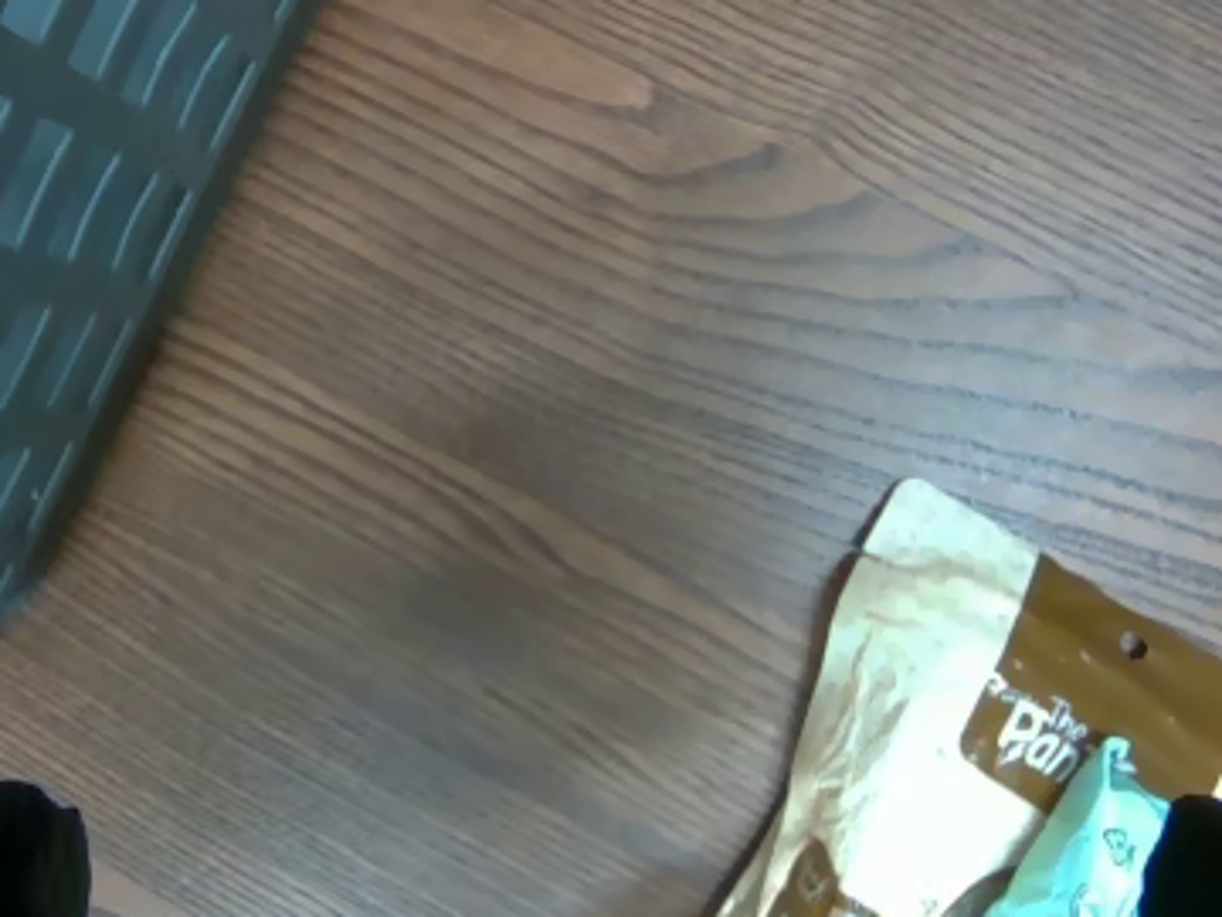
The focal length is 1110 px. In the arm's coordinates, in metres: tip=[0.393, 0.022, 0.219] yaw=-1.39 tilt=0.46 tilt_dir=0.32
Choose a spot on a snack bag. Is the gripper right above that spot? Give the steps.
Snack bag: pixel (992, 667)
Going straight down, the gripper lands at: (644, 580)
Offset right in the image ≈ 0.092 m
Offset up in the image ≈ -0.018 m
Image right, in the arm's axes = (cos(yaw), sin(yaw)) = (cos(-1.39), sin(-1.39)) = (0.180, -0.984)
Image up, in the arm's axes = (-sin(yaw), cos(yaw)) = (0.984, 0.180)
Move = offset right * image right + offset up * image up = 0.092 * (0.180, -0.984) + (-0.018) * (0.984, 0.180) = (-0.001, -0.094) m
Goal = tip + move = (0.393, 0.022) + (-0.001, -0.094) = (0.392, -0.072) m
Distance to move = sqrt((-0.001)^2 + (-0.094)^2) = 0.094 m
Lined up (within 0.02 m)? 0.094 >= 0.02, so no
